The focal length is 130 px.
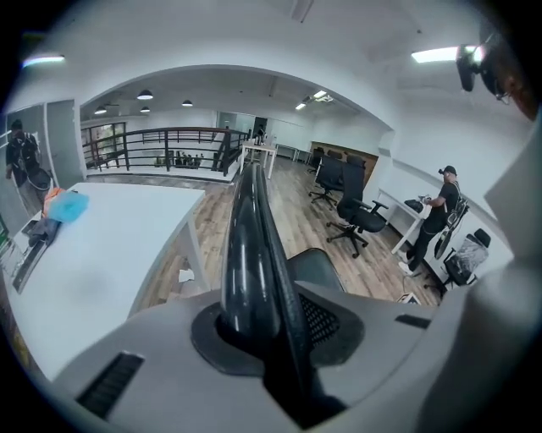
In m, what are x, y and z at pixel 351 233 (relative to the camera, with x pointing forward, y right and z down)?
(1.613, 1.090, 0.227)

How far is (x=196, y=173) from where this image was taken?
249.4cm

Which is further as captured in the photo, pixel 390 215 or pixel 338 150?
pixel 338 150

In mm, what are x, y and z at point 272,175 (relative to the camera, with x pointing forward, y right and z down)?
(3605, -7, -1223)

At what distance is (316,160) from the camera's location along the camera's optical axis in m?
4.66

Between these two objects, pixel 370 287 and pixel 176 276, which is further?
pixel 370 287

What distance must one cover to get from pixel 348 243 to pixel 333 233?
0.863ft

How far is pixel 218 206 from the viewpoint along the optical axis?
179.1cm

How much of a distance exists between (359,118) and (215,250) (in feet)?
18.26

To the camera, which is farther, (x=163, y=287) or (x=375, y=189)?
(x=375, y=189)

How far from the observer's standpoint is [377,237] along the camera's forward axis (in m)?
2.02

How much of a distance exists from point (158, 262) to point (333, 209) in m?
2.81

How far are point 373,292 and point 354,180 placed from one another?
1.39 meters

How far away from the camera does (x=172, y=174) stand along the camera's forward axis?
2290 millimetres

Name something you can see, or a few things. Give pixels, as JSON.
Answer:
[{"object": "curved backrest", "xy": [249, 246]}]

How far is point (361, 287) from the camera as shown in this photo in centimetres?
109.8

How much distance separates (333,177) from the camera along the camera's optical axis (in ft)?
8.26

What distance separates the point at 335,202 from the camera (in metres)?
2.72
